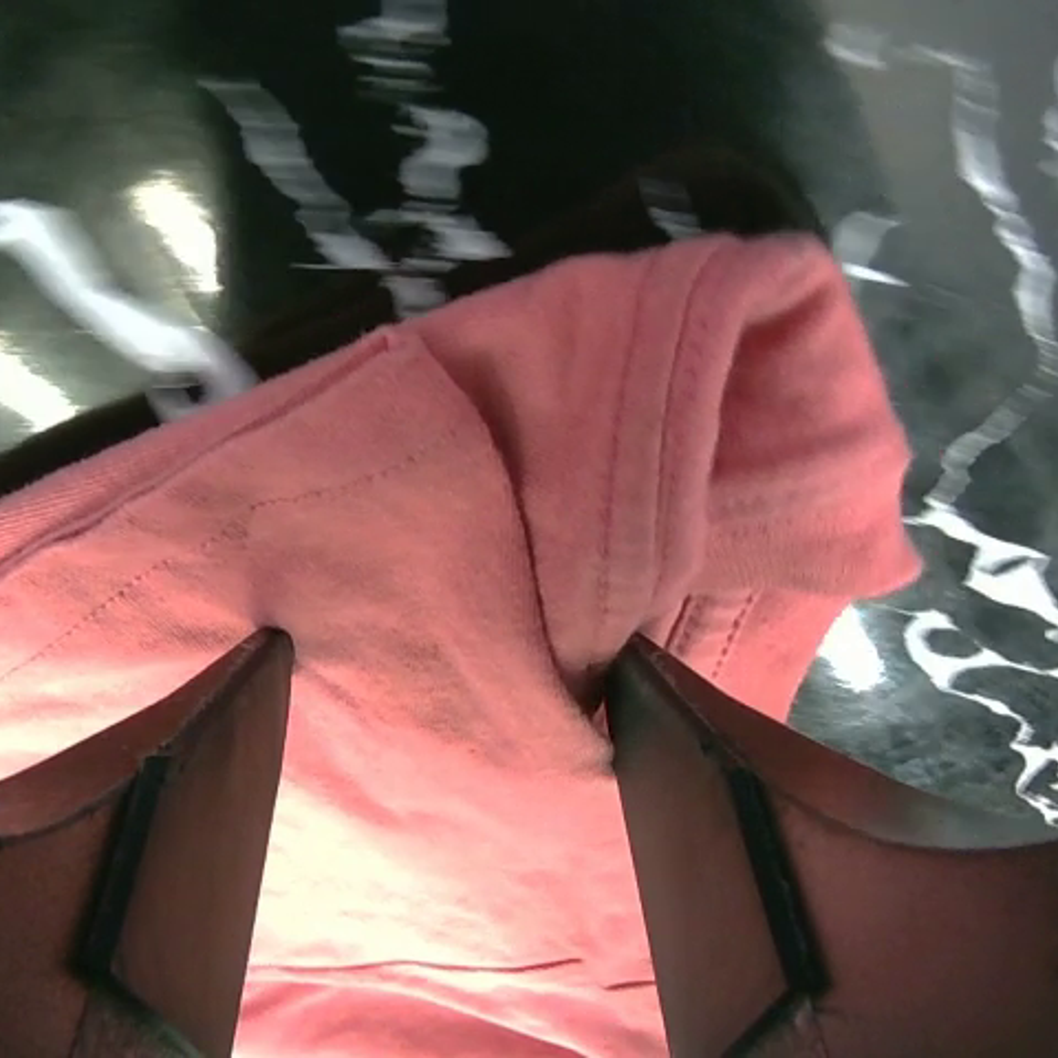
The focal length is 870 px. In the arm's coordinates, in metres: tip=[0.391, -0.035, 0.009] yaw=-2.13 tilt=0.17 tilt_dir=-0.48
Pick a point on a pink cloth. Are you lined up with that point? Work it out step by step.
Pink cloth: pixel (605, 450)
Going straight down, the gripper lands at: (443, 650)
Error right in the picture ≈ 0.022 m
Error up in the picture ≈ 0.047 m
Picture right, in the arm's axes = (cos(yaw), sin(yaw)) = (cos(-2.13), sin(-2.13)) = (-0.531, -0.848)
Picture up, in the arm's axes = (-sin(yaw), cos(yaw)) = (0.848, -0.531)
Move = error right × picture right + error up × picture up = 0.022 × (-0.531, -0.848) + 0.047 × (0.848, -0.531) = (0.028, -0.044) m
New position = tip + move = (0.391, -0.035) + (0.028, -0.044) = (0.419, -0.079) m
Length of the move = √(0.028² + (-0.044)²) = 0.052 m
Lined up (within 0.02 m)? 0.052 ≥ 0.02, so no
